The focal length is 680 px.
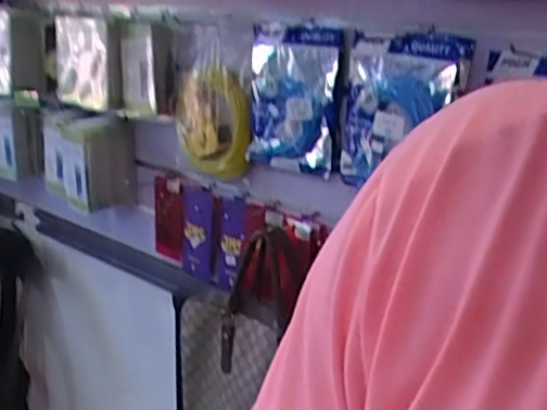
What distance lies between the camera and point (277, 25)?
42.36 inches

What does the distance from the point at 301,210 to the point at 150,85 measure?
0.546 m

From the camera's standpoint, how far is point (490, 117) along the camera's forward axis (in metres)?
0.233

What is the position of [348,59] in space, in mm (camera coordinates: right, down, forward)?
(109, -211, 987)

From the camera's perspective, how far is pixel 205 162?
48.04 inches

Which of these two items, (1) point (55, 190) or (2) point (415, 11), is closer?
(2) point (415, 11)

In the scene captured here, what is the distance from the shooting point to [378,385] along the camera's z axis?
22.0 cm

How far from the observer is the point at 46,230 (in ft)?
5.433

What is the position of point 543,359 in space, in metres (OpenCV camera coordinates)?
(0.074, 0.042, 0.185)

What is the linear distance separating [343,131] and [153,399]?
3.660 ft

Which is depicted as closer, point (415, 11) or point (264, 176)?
point (415, 11)

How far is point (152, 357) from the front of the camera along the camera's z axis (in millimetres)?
1694

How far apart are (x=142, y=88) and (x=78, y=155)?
235 mm

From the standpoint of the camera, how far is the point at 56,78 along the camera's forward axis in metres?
1.330

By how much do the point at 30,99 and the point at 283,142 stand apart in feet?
1.590

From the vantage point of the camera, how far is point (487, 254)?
204mm

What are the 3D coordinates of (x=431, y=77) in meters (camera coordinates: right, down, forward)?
(0.205, -0.165, 0.880)

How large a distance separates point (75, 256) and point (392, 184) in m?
1.553

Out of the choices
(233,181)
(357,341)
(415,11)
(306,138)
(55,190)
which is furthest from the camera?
(55,190)

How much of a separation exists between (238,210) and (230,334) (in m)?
0.217

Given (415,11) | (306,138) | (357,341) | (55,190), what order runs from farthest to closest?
(55,190)
(306,138)
(415,11)
(357,341)

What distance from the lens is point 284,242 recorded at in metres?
1.099
